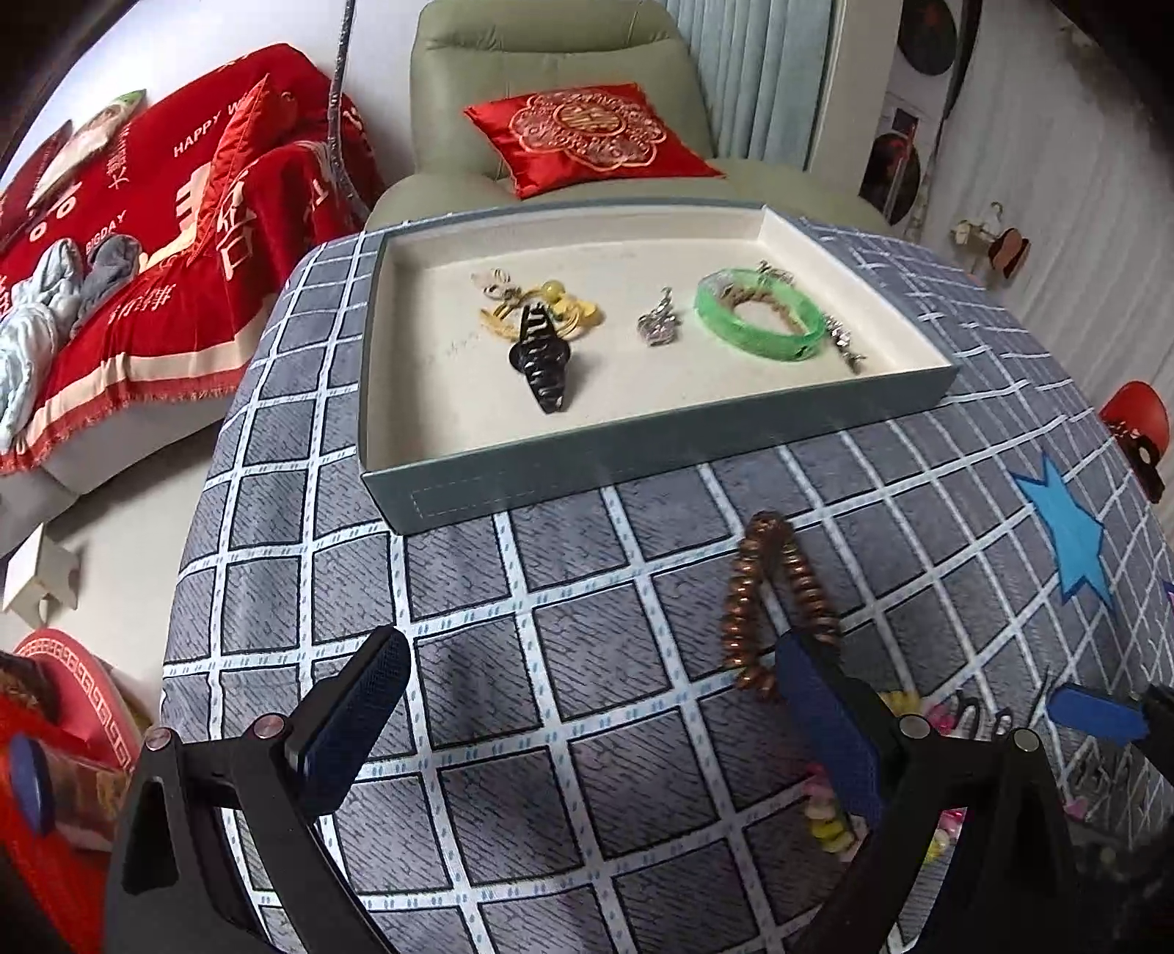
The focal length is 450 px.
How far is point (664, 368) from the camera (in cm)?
19.9
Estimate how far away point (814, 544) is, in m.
0.154
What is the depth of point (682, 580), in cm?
14.4
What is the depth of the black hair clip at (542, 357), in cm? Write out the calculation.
Actual size: about 2.3 cm
Opposite edges: (519, 372), (568, 342)
Apparent size = sqrt((568 - 519)^2 + (372 - 342)^2) = 57 px
Distance = focal length * actual size / apparent size = 450 * 2.3 / 57 = 18.2 cm
